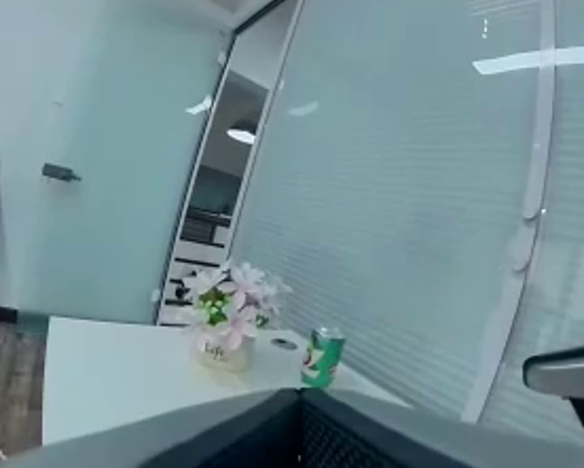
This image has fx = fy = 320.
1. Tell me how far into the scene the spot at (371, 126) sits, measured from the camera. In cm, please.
roughly 88.8 cm
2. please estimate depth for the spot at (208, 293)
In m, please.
roughly 0.527 m
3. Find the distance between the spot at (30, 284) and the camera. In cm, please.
roughly 172.8 cm
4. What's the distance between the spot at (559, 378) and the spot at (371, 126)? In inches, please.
roughly 32.0 in
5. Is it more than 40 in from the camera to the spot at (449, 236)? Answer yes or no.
no
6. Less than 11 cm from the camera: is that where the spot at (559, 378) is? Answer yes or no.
no
